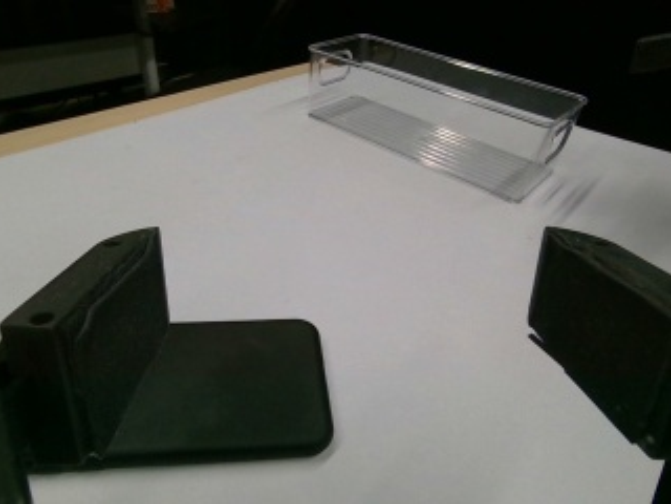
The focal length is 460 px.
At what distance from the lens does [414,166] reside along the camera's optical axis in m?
0.44

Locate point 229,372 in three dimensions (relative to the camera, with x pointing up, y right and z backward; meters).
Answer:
(-0.060, -0.052, -0.223)

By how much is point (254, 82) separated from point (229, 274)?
0.39 m

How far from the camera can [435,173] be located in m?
0.43

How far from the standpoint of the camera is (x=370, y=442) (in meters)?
0.21

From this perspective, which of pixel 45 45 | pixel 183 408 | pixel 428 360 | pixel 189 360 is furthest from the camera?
pixel 45 45

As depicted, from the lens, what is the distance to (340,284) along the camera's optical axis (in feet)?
0.97

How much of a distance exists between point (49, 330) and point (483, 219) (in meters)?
0.35

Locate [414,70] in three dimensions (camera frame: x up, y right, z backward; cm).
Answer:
(20.1, 8.7, -50.8)

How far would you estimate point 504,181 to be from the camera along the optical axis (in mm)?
423

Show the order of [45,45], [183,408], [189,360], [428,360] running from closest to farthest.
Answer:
1. [183,408]
2. [189,360]
3. [428,360]
4. [45,45]

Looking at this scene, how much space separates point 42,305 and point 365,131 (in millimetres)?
448

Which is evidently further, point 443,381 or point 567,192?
point 567,192

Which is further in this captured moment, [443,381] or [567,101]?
[567,101]

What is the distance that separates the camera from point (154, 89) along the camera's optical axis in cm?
175.0

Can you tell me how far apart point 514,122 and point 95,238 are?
1.085 feet

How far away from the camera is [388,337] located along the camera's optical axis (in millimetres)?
266

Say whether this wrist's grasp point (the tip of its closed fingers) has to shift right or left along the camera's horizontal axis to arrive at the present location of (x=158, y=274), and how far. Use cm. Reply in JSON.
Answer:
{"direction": "left", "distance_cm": 4.3}

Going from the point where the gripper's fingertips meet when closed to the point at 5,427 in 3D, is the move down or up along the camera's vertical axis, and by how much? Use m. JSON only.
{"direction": "down", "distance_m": 0.019}

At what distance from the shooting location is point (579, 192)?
16.87 inches

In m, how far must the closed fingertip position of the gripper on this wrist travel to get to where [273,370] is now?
0.14

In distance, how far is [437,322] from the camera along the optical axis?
0.915 feet

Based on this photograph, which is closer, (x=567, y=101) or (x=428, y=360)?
(x=428, y=360)

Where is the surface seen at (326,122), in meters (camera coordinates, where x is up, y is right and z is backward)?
(0.142, -0.011, -0.501)

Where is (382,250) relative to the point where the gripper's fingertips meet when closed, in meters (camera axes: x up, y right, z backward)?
(0.003, 0.027, -0.218)

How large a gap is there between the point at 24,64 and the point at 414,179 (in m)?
1.57
